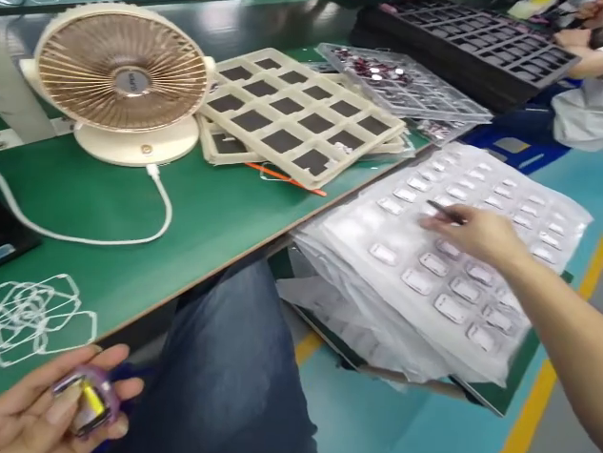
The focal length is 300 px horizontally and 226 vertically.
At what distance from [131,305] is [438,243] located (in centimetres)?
47.1

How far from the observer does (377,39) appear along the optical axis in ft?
2.117

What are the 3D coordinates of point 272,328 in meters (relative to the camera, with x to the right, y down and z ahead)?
(-0.051, 0.195, 0.507)

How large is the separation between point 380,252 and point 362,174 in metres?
0.164

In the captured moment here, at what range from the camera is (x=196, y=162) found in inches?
14.68

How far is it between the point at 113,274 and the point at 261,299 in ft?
0.849

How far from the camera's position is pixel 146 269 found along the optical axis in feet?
1.003

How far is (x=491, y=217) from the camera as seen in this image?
0.461 metres

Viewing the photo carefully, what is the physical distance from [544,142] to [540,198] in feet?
3.177

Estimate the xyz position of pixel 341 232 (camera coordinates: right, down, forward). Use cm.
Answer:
(5.8, 0.7, 50.8)

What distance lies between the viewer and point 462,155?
0.709m

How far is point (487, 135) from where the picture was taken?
1.429 meters

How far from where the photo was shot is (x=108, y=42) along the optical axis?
228mm

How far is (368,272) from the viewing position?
496 mm

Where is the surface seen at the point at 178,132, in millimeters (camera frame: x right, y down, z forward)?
(-163, -163, 355)

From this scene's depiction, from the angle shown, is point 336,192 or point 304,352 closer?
point 336,192

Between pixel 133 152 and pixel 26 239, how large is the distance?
16.3 centimetres

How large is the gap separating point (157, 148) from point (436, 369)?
593 millimetres

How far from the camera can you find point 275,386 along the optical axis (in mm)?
470
